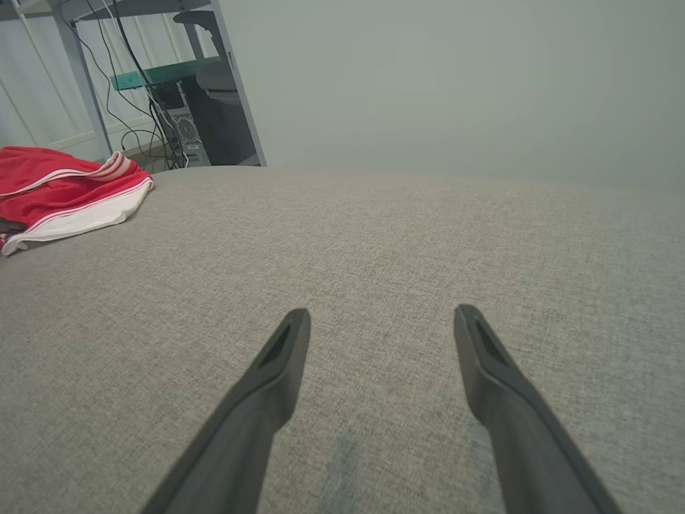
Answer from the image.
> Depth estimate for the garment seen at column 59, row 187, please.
roughly 435 millimeters
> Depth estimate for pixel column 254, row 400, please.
roughly 75 millimeters
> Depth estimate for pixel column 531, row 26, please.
roughly 475 millimeters
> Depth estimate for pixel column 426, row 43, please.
roughly 568 millimeters
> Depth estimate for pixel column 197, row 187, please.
roughly 434 millimeters
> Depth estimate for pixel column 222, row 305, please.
roughly 209 millimeters
